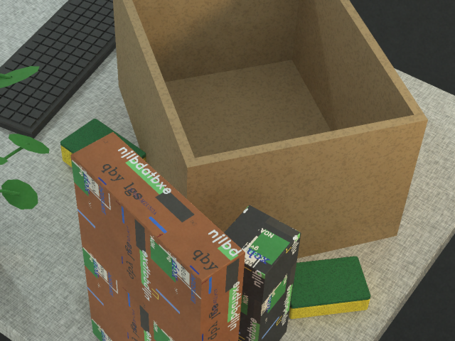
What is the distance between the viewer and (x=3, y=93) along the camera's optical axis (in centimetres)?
140.7

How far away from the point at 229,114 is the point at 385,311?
0.410 metres

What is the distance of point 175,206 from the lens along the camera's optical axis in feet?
2.837

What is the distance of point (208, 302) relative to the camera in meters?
0.839

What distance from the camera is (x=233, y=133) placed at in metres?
1.385

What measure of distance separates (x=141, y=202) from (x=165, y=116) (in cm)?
25.6

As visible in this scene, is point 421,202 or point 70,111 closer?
point 421,202

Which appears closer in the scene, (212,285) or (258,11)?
(212,285)

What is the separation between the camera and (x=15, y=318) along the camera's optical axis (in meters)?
1.148

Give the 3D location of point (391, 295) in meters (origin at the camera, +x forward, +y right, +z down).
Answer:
(1.194, 0.213, 0.162)

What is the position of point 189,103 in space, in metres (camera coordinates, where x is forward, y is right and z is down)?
(1.427, -0.059, -0.104)

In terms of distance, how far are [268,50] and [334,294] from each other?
0.481 m

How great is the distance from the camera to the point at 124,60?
134.1 centimetres

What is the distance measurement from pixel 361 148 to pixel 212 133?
0.336m

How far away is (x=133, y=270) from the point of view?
3.031 ft

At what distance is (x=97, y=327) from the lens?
43.69 inches

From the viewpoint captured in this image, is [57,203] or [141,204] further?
[57,203]
